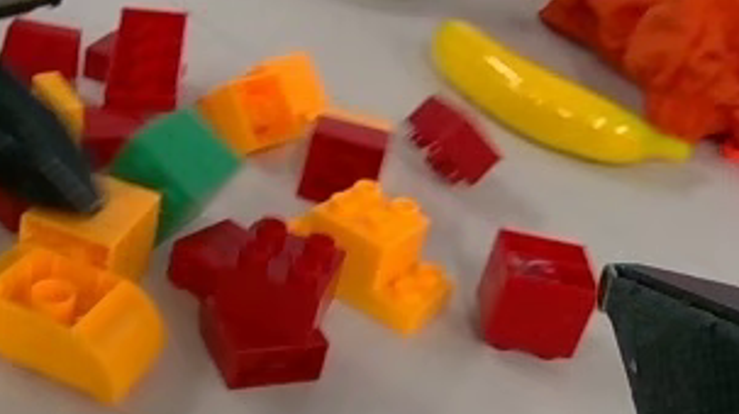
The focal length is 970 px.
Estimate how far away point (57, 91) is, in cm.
36.3
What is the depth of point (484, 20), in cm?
65.2
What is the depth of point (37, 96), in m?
0.301
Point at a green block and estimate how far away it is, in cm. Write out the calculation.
Pixel: (174, 154)
Edges: (142, 127), (204, 205)
Apparent span = √((204 − 142)² + (205 − 127)²) = 100 px
Real span ≈ 3.5 cm
Depth = focal length × real span / apparent span = 970 × 3.5 / 100 = 34.0 cm
